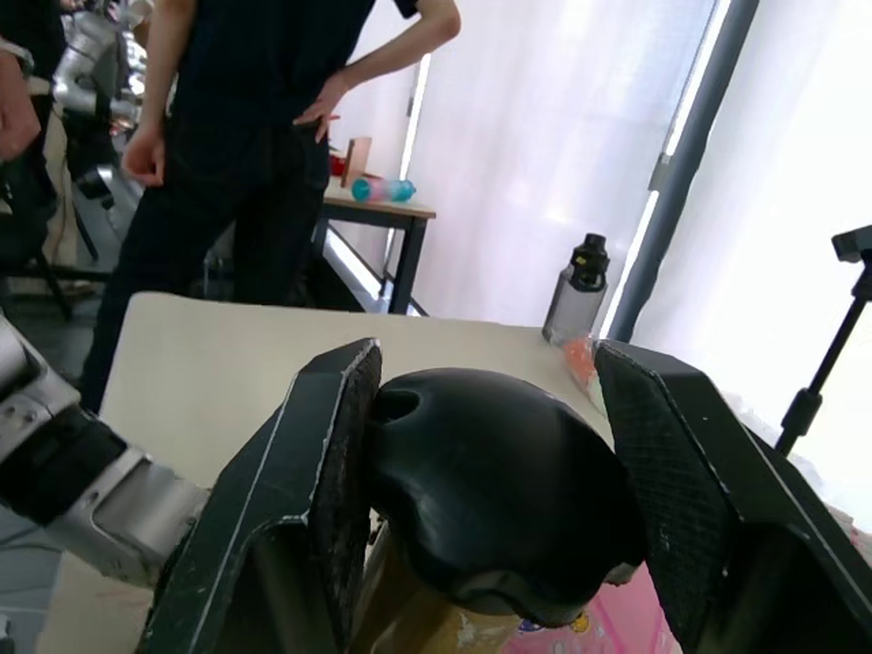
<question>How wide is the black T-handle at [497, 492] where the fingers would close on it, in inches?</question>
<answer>1.7 in</answer>
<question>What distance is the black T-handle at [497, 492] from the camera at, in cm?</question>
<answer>7.0 cm</answer>
